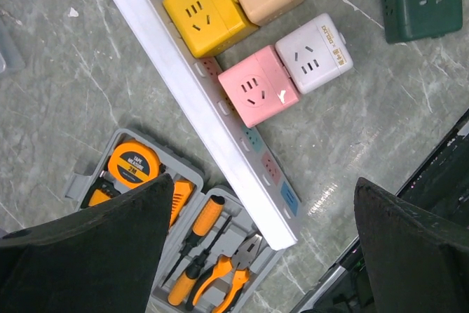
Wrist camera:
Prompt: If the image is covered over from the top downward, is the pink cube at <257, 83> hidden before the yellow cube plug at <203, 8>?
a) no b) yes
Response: a

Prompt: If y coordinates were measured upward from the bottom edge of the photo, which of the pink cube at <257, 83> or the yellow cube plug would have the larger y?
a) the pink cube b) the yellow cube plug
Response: b

